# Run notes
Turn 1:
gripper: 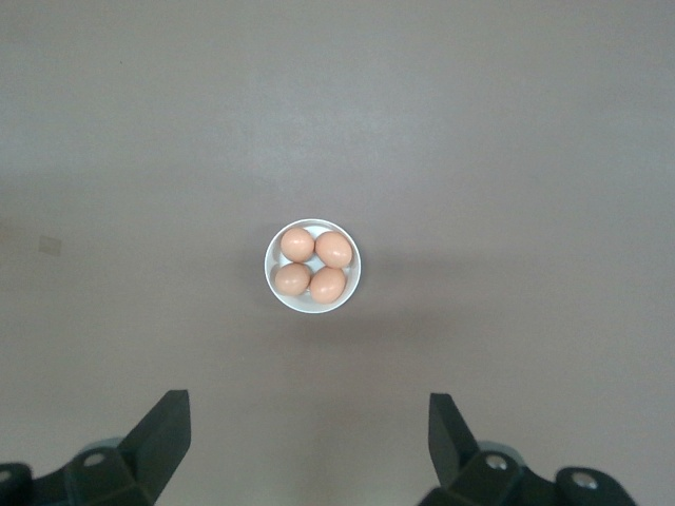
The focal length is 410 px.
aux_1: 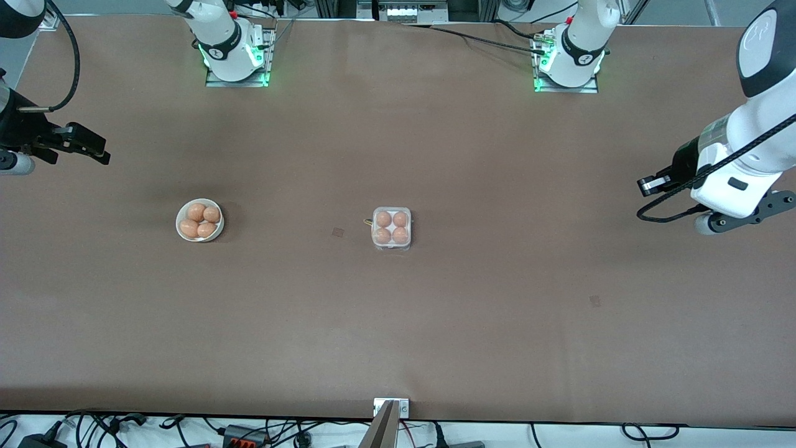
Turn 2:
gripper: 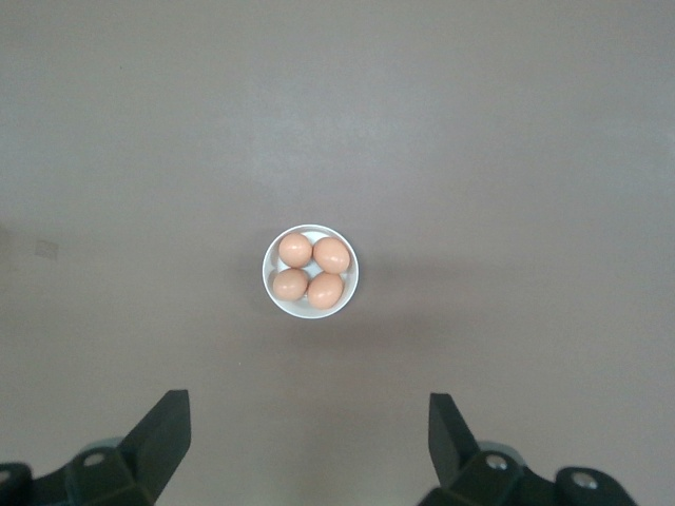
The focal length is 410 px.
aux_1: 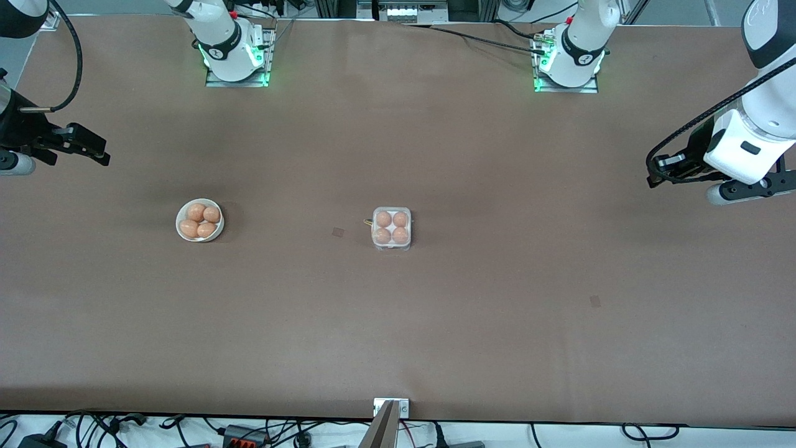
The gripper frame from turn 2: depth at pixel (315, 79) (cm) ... 51.8
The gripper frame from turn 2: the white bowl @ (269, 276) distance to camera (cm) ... 52.5
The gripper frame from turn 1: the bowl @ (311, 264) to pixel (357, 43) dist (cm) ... 28.3
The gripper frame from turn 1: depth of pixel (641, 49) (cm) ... 50.4
